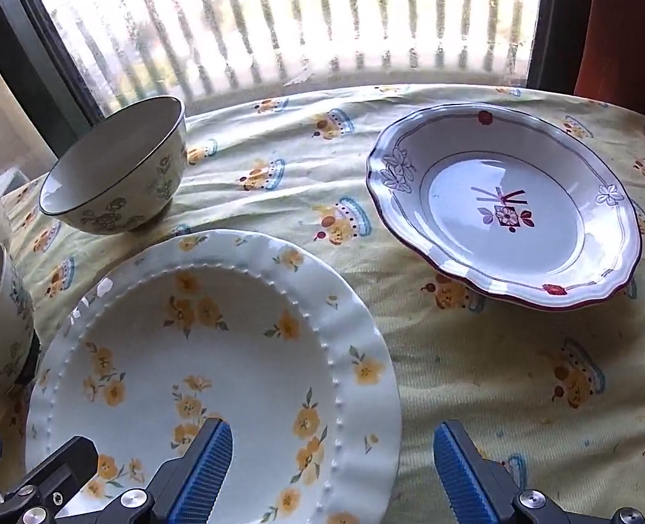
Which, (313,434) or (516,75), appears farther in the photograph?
(516,75)

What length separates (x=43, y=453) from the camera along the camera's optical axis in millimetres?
132

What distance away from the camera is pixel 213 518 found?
0.429ft

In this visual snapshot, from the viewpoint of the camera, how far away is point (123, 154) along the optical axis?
0.262 metres

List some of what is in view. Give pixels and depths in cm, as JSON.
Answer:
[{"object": "red-rimmed plate", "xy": [504, 203], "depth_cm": 21.6}]

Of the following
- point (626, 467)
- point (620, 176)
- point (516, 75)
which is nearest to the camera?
point (626, 467)

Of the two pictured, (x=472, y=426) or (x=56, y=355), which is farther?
(x=56, y=355)

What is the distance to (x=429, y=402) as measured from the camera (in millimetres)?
157

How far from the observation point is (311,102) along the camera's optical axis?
0.326 meters

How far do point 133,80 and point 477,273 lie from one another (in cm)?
227.9

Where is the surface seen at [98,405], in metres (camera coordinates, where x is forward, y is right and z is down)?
(0.167, -0.128, 0.074)

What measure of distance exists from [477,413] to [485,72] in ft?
6.912

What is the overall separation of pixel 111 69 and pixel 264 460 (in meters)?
2.311

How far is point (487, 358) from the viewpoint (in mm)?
165

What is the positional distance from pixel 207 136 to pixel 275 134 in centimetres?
7.0

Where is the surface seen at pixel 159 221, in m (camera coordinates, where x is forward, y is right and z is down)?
(0.263, -0.125, -0.036)

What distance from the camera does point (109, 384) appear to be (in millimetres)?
174

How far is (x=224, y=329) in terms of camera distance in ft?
0.605
